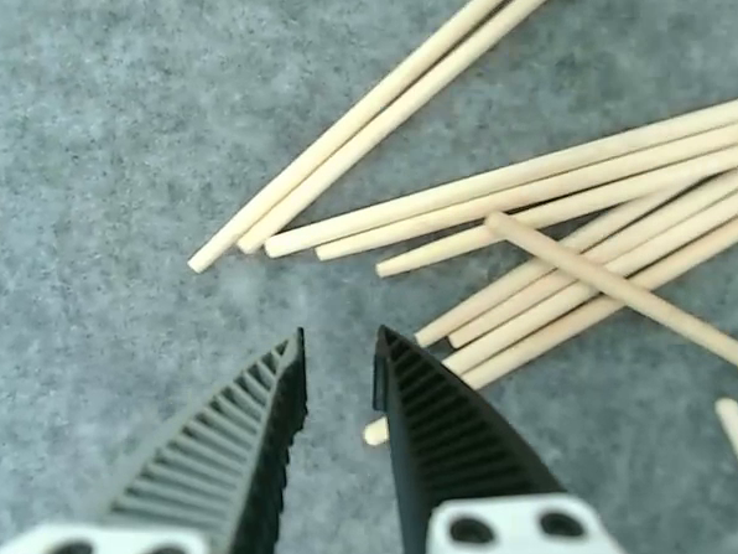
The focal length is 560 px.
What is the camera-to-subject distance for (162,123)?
0.153 meters

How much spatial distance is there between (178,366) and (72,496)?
1.85 inches

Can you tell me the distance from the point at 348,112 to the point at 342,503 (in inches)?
4.15

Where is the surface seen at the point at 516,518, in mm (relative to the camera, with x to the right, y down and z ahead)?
(20, 32, 75)

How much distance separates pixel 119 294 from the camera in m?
0.153

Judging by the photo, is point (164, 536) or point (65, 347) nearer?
point (164, 536)

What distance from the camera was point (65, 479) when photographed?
154 millimetres

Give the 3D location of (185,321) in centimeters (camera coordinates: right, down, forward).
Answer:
(-5.0, 1.2, 15.2)

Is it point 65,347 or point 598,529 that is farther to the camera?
point 65,347

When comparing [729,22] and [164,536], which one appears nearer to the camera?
[164,536]

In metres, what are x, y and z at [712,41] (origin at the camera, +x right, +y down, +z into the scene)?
(0.091, -0.063, 0.149)

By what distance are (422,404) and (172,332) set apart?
0.080 meters

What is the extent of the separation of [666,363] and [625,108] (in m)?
0.069

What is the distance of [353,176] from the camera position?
0.151 meters

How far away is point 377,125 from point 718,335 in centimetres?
10.4

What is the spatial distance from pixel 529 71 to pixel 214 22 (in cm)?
8.6

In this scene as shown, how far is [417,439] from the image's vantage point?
0.096 metres

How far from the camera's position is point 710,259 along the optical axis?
0.488 feet

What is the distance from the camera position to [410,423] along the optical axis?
0.101m

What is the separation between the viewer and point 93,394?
15.4 cm

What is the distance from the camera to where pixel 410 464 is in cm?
9.2
